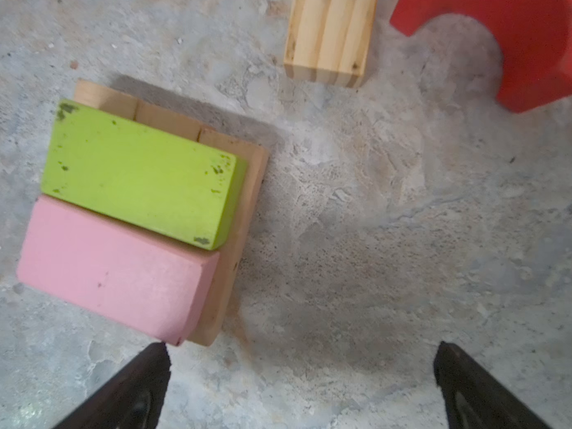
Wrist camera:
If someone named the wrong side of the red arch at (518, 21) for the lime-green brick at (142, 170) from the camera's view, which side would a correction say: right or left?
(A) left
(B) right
A
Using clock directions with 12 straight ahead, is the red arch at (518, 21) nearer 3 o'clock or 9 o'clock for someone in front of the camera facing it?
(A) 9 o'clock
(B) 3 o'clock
A
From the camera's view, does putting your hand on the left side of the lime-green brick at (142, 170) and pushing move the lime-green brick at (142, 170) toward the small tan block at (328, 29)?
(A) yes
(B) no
A
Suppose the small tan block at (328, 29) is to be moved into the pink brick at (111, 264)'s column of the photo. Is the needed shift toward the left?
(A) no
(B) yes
B
